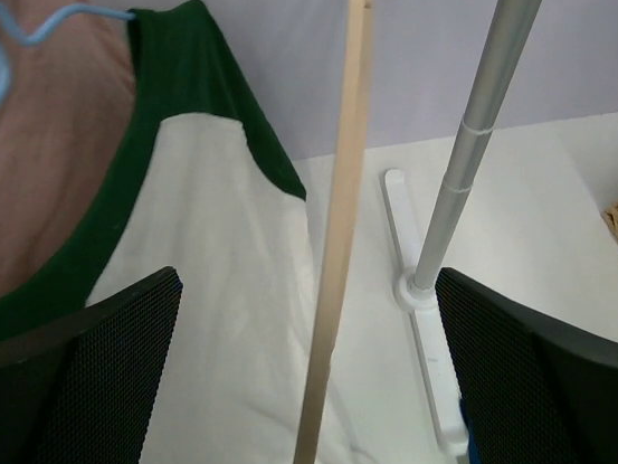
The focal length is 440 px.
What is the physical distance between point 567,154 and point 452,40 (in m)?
0.286

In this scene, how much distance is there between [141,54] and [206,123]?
8.2 centimetres

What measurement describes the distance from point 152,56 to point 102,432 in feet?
0.735

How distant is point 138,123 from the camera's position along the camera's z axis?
242 millimetres

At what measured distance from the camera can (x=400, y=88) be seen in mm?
583

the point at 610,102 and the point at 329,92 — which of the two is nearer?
the point at 329,92

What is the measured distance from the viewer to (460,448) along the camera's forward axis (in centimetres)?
45.4

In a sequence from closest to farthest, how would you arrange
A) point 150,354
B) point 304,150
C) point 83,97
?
1. point 150,354
2. point 83,97
3. point 304,150

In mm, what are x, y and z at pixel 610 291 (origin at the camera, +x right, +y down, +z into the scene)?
(390, 76, 553)

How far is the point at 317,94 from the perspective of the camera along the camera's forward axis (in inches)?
22.31

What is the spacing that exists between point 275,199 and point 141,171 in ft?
0.827

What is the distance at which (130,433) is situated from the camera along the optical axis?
0.369ft

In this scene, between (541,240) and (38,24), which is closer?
(38,24)

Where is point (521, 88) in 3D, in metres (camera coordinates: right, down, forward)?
(0.307, -0.207, 0.618)

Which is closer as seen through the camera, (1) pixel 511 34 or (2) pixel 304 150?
(1) pixel 511 34

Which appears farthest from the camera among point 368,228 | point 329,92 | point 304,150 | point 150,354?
point 304,150

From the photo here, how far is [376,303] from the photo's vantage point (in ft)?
1.824

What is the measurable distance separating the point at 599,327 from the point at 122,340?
1.949ft

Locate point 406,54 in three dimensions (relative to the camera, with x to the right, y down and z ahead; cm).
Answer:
(12.1, -22.1, 53.4)

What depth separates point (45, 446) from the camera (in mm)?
78

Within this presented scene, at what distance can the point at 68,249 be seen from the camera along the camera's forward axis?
0.187m

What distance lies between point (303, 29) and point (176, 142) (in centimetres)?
27.5

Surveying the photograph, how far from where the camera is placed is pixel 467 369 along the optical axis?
0.412 ft
